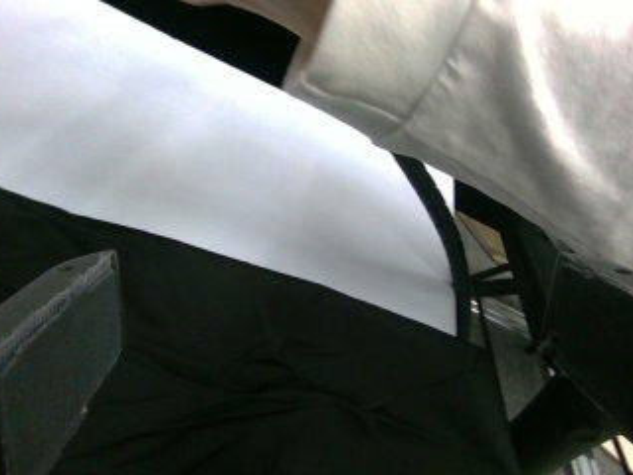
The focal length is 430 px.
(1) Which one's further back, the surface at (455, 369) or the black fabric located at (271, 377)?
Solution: the surface at (455, 369)
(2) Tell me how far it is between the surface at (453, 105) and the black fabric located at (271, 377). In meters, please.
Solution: about 0.124m
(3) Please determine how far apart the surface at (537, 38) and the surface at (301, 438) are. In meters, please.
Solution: about 0.163m
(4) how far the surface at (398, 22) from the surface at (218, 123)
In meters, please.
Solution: about 0.162m
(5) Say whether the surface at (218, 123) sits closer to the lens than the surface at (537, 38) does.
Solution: nope
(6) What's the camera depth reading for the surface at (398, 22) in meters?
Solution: about 0.142m
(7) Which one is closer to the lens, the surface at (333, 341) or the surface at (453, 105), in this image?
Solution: the surface at (453, 105)
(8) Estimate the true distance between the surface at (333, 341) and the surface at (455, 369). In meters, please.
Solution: about 0.068m
